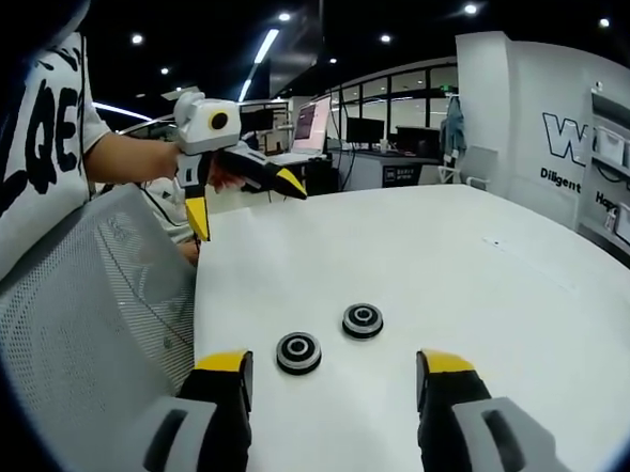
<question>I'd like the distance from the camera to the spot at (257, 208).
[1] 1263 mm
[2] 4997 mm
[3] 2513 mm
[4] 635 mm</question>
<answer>[4] 635 mm</answer>
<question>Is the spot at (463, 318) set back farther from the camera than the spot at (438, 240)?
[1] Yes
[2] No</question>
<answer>[2] No</answer>
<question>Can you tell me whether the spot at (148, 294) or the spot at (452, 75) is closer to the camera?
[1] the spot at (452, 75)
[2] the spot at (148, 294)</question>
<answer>[2] the spot at (148, 294)</answer>
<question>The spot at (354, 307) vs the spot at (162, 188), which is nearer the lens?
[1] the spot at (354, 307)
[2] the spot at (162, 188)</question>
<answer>[1] the spot at (354, 307)</answer>
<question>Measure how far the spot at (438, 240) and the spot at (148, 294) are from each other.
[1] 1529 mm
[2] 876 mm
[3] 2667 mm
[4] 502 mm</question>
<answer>[4] 502 mm</answer>
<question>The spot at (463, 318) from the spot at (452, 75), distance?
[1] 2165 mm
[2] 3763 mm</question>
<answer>[2] 3763 mm</answer>
